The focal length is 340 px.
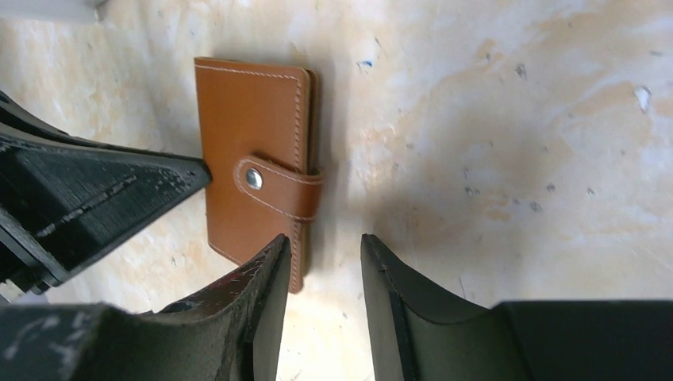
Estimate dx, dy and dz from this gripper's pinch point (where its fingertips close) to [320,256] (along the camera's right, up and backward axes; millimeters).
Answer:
(-4, -12, -24)

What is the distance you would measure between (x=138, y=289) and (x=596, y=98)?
1.245ft

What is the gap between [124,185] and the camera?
172 millimetres

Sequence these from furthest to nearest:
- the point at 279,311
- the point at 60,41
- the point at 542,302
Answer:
the point at 60,41
the point at 279,311
the point at 542,302

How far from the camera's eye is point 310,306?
0.188m

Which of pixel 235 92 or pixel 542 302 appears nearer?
pixel 542 302

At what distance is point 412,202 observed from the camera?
135 millimetres

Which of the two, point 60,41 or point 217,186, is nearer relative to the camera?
point 217,186

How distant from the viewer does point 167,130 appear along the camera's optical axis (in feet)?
0.738

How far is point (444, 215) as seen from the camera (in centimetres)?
12.9

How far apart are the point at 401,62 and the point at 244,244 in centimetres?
12.4

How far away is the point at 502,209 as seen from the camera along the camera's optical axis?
0.116m

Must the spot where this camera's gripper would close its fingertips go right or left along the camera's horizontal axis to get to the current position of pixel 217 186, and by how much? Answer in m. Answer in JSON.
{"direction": "left", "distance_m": 0.062}

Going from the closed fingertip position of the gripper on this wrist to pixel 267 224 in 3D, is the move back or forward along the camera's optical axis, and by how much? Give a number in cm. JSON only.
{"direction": "forward", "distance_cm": 1.9}

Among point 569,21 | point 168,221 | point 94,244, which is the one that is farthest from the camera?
point 168,221

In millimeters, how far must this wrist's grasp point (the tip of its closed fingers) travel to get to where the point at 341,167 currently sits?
32

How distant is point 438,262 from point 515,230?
1.27 inches

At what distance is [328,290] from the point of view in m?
0.176

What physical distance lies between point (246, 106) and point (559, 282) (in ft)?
0.458

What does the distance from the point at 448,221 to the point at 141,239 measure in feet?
0.894

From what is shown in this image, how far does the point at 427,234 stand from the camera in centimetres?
13.5

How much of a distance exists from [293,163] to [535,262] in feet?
0.320

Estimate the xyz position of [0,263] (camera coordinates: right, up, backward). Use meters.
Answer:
(-0.147, -0.031, -0.149)

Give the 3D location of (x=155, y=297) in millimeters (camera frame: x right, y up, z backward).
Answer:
(-166, -96, -312)

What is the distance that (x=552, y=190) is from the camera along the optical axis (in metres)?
0.106

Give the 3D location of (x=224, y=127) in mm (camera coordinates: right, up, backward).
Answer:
(-55, 32, -168)

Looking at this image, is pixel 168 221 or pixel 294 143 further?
pixel 168 221
